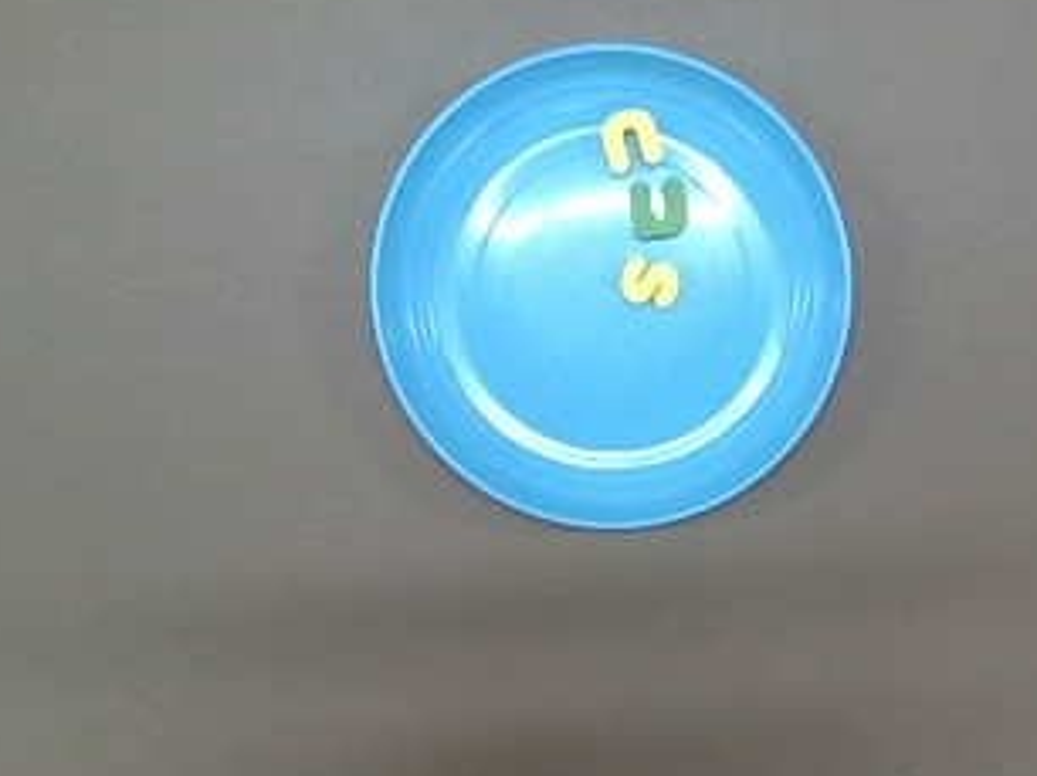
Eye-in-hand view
* **the blue plate span across (meters):** 0.198
